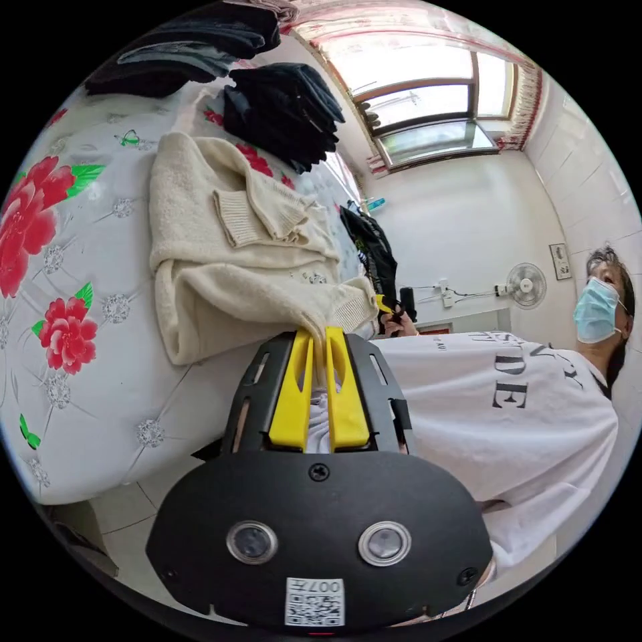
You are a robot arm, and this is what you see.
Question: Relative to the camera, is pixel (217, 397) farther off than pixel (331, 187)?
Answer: No.

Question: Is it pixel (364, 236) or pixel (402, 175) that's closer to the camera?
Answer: Pixel (364, 236).

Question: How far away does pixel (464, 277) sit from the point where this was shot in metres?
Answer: 1.975 m.

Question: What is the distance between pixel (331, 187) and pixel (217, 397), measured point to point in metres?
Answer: 1.270 m.

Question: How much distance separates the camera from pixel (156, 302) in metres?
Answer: 0.188 m.

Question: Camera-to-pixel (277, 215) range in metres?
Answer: 0.373 m.

